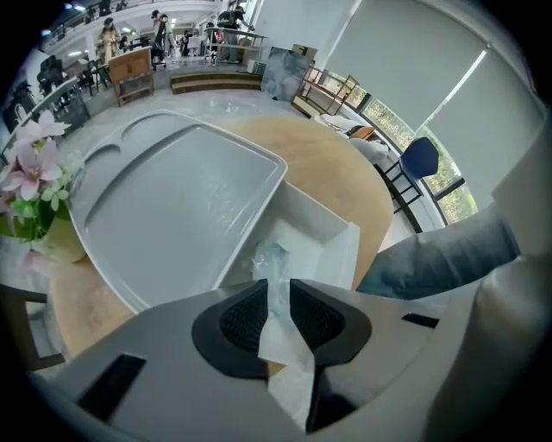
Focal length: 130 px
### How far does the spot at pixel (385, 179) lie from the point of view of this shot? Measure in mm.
1432

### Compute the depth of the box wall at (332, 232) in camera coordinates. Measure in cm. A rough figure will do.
18

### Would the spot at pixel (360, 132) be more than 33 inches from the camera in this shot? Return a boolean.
true

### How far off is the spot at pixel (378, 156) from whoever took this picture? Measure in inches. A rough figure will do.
40

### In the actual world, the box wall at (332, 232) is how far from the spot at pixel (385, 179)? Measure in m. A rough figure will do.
1.96

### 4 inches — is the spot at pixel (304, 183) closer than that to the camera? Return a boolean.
false

